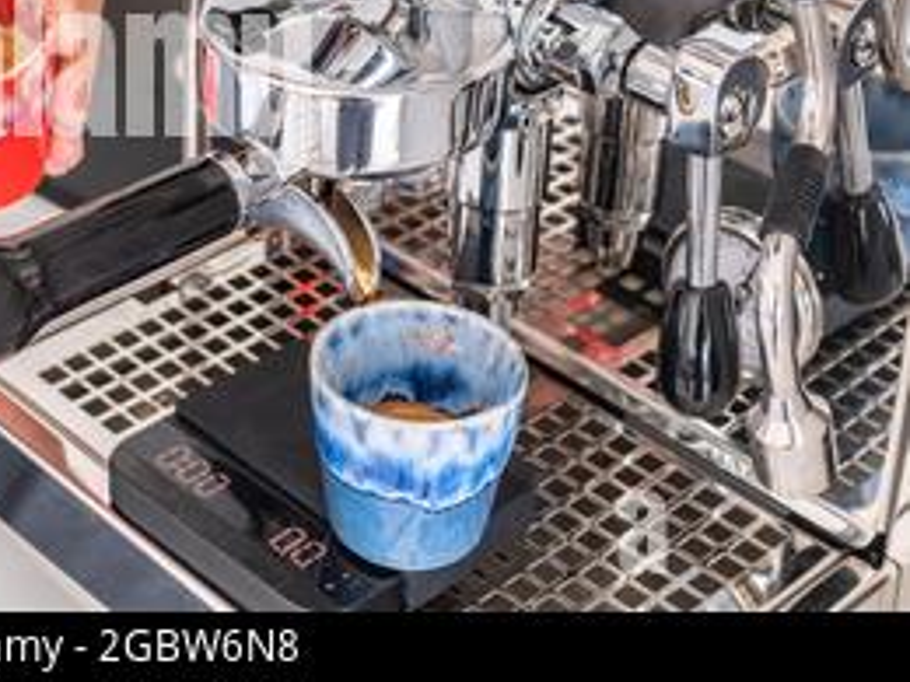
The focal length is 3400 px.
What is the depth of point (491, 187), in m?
1.06
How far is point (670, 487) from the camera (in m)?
1.07
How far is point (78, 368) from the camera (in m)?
1.15
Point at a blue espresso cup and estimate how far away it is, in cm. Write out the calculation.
Position in the image: (414, 456)
Edge pixels: (407, 568), (421, 302)
Size in pixels = sqrt((421 - 407)**2 + (568 - 302)**2) = 266 px
Actual size ~ 8.0 cm
Distance = focal length * actual size / size in pixels = 3400 * 8.0 / 266 = 102.3 cm
